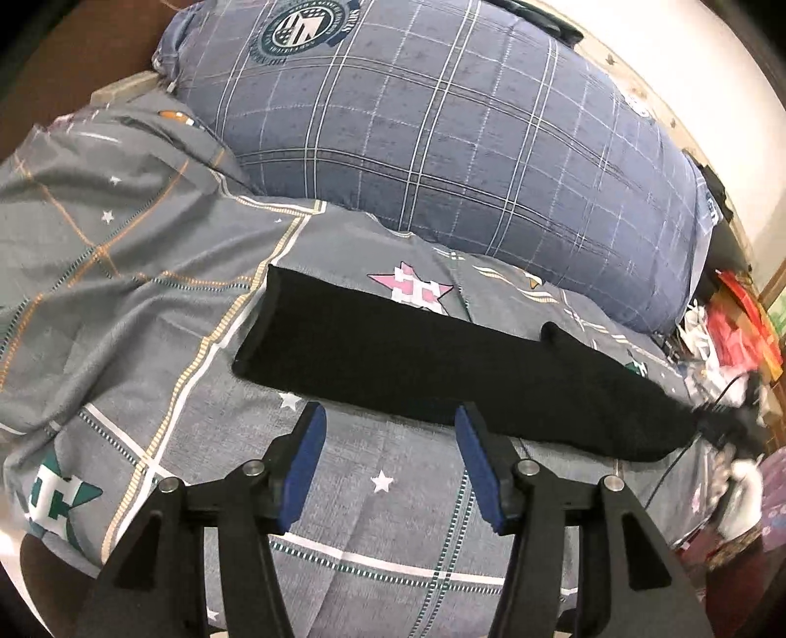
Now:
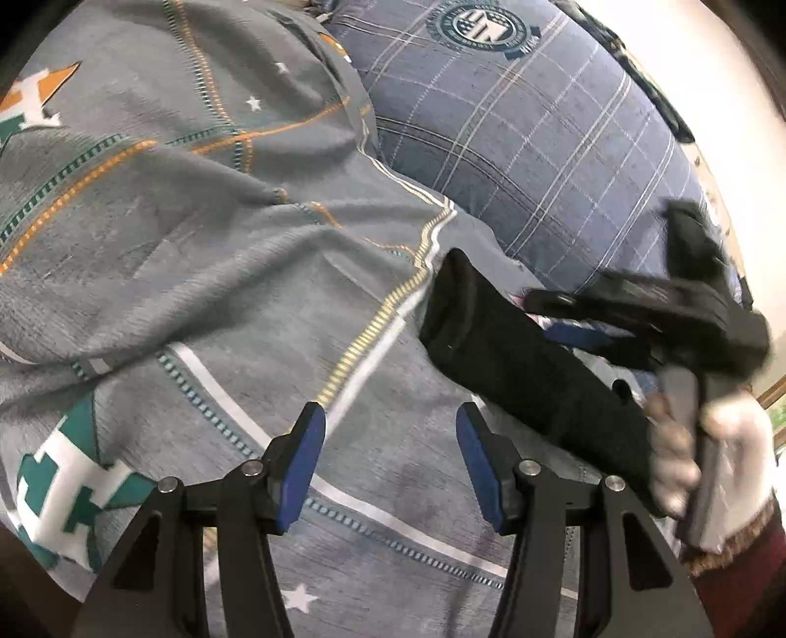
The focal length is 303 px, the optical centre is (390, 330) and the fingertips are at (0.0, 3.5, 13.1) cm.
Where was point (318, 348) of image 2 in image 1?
[163, 384]
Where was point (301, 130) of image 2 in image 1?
[150, 216]
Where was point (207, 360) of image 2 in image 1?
[102, 410]
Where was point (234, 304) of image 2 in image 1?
[113, 370]
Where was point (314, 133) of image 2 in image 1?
[161, 212]
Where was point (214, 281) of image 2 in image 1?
[91, 364]
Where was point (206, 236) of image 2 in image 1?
[98, 330]
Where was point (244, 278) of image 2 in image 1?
[107, 355]
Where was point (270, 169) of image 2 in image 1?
[131, 261]
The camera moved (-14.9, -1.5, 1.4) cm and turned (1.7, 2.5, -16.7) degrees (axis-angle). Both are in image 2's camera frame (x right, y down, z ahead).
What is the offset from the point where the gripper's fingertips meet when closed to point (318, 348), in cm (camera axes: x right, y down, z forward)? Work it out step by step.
Match in image 1: (163, 384)
Lens distortion: too large to triangulate
Depth ≈ 15.7 cm
Right of the camera = (x - centre x) · depth / focal length = (318 - 390) · 15.7 / 303 = -3.7 cm
Down from the camera = (y - centre y) · depth / focal length = (348 - 330) · 15.7 / 303 = 0.9 cm
From the fingertips = (right, down, depth) - fingertips = (-3.7, 0.9, 15.7) - (0.0, 3.5, 13.1) = (-3.7, -2.6, 2.6) cm
Is that point where the fingertips would close? no
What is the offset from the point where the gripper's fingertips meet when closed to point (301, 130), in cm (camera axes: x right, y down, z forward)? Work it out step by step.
Match in image 1: (150, 216)
Lens distortion: too large to triangulate
Depth ≈ 21.6 cm
Right of the camera ≈ -7.9 cm
Down from the camera ≈ -17.6 cm
From the fingertips = (right, down, depth) - fingertips = (-7.9, -17.6, 21.6) - (0.0, 3.5, 13.1) = (-7.9, -21.1, 8.5) cm
Is that point where the fingertips would close? no
